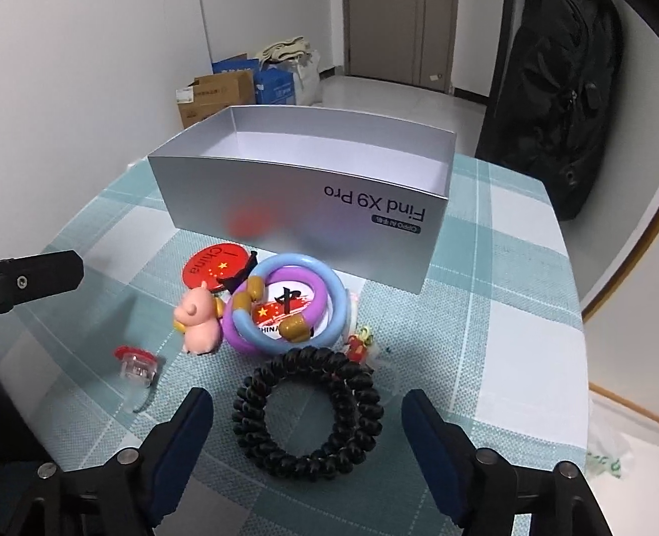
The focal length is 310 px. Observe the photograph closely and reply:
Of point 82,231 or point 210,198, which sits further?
point 82,231

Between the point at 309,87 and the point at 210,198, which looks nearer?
the point at 210,198

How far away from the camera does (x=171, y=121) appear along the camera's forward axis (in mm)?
1029

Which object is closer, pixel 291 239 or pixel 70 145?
pixel 291 239

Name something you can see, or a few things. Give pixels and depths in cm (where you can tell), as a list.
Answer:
- black coil bracelet (251, 410)
- red-topped clear ring (136, 362)
- open silver box (301, 199): 15.2 cm
- small red charm (359, 345): 13.7 cm
- red round badge (214, 267): 17.3 cm

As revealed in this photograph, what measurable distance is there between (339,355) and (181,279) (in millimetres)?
117

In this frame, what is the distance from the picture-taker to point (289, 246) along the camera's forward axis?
0.591 ft

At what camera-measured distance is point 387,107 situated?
164.1 centimetres

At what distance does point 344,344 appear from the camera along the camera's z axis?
0.467ft

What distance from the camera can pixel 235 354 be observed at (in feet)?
0.46

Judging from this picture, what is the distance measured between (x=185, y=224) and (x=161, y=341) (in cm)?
9.4

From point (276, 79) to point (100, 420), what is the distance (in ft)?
4.55

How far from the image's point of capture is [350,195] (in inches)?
5.50

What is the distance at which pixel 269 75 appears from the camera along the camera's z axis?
1.17 metres

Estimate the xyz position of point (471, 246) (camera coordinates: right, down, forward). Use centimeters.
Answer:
(9.6, -1.7, 19.5)

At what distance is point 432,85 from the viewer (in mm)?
2023

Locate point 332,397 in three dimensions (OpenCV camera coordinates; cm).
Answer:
(0.2, 5.5, 12.4)

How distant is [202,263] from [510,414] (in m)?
0.19
